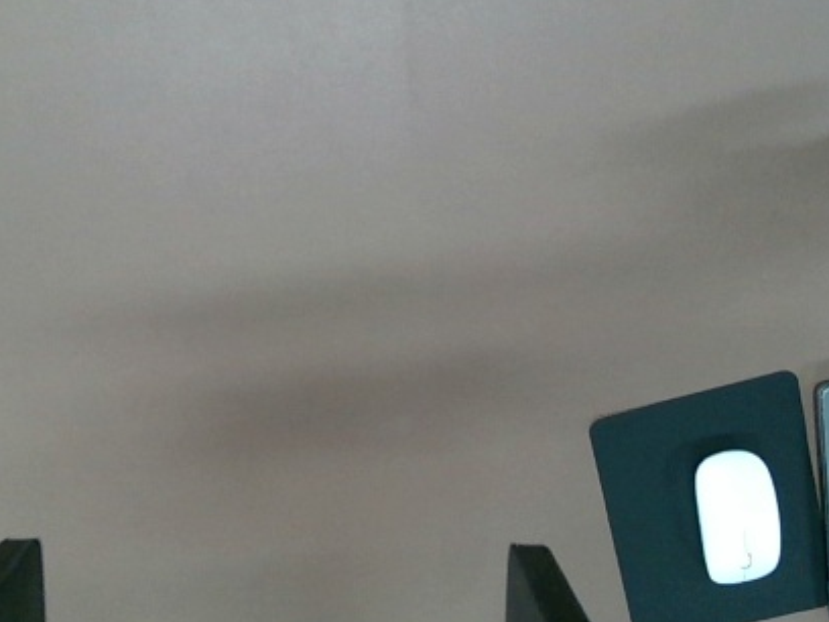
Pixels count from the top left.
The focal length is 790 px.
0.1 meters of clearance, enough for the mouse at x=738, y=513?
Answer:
Yes.
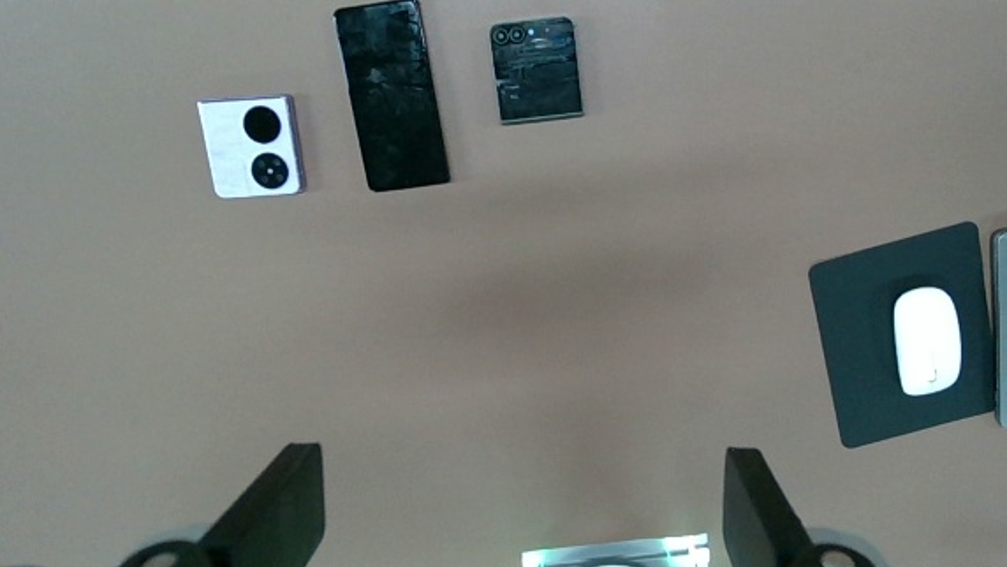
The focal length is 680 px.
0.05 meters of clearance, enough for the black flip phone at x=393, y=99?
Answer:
No.
